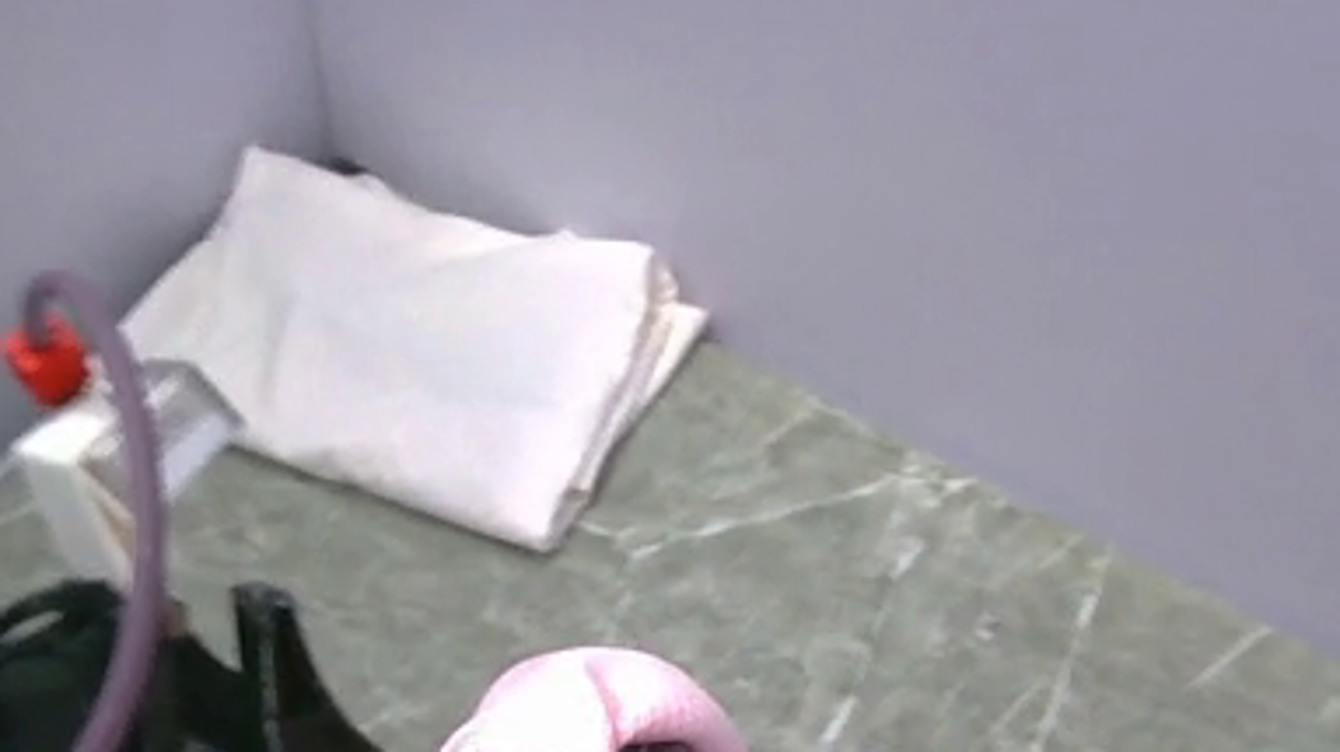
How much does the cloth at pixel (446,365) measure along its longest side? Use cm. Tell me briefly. A ruler laid along the cloth at pixel (446,365) would read about 30.0cm.
